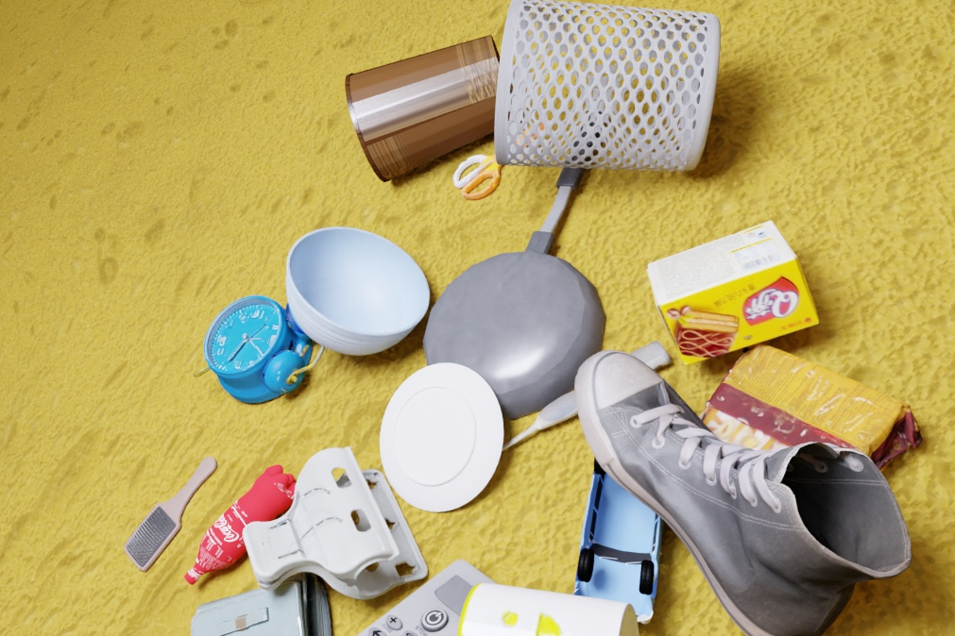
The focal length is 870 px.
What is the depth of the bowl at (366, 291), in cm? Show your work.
Edges: (286, 291), (430, 291)
Real span across the view ≈ 14.9 cm
Span in pixels = 430 - 286 = 144 px
Distance from the camera = focal length * real span / span in pixels = 870 * 14.9 / 144 = 90.0 cm
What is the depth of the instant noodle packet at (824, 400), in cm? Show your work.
Edges: (727, 373), (918, 445)
Real span across the view ≈ 15.1 cm
Span in pixels = sqrt((918 - 727)^2 + (445 - 373)^2) = 204 px
Distance from the camera = focal length * real span / span in pixels = 870 * 15.1 / 204 = 64.4 cm
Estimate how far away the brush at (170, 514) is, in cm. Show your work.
Edges: (214, 458), (132, 562)
Real span across the view ≈ 14.1 cm
Span in pixels = sqrt((214 - 132)^2 + (562 - 458)^2) = 132 px
Distance from the camera = focal length * real span / span in pixels = 870 * 14.1 / 132 = 92.9 cm
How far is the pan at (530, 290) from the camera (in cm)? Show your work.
Edges: (581, 177), (424, 339)
Real span across the view ≈ 22.2 cm
Span in pixels = sqrt((581 - 424)^2 + (339 - 177)^2) = 226 px
Distance from the camera = focal length * real span / span in pixels = 870 * 22.2 / 226 = 85.5 cm
